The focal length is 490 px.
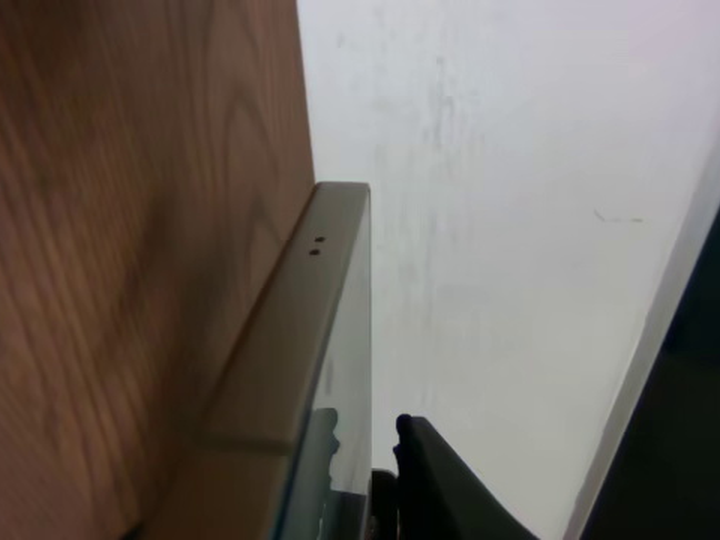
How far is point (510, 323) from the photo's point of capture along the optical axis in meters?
0.549

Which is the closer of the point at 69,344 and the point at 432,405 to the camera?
the point at 69,344

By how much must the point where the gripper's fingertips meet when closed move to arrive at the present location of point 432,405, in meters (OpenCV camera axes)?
(0.105, 0.156, 0.589)

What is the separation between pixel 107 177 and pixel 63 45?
3.22 inches

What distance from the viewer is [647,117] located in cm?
38.6

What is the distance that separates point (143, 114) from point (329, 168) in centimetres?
23.1

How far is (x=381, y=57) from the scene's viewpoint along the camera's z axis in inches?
17.15

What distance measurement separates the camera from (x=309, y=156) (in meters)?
0.526

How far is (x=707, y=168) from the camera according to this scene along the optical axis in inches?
15.33

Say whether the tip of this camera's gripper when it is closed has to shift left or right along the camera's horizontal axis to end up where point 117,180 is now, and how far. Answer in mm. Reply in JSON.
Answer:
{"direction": "left", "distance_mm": 162}

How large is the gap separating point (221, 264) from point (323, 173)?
164 millimetres

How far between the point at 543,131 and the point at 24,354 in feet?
1.394

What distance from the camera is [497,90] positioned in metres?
0.415

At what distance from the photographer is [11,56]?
0.826 feet

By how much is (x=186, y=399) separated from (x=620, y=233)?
0.426 metres

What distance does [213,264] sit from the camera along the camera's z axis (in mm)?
435

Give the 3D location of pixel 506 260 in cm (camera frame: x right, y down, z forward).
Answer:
(14.9, -1.0, 50.5)

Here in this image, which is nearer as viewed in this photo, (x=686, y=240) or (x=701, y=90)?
(x=701, y=90)

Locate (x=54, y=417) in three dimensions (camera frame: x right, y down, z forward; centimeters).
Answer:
(-21.2, 10.3, 32.9)

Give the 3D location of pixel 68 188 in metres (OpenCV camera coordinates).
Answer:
(-0.183, -0.051, 0.298)

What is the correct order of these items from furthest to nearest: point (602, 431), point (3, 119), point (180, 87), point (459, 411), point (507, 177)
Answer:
1. point (459, 411)
2. point (602, 431)
3. point (507, 177)
4. point (180, 87)
5. point (3, 119)

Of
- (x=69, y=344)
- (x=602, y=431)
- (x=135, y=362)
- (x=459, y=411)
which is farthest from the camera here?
(x=459, y=411)

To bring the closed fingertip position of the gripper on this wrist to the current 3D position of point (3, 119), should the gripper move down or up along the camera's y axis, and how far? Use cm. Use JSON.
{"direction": "up", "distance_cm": 11.6}

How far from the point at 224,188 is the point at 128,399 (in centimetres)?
19.2

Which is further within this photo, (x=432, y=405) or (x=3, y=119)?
(x=432, y=405)

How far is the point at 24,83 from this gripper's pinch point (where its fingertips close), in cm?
28.1

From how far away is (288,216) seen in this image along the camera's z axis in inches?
20.45
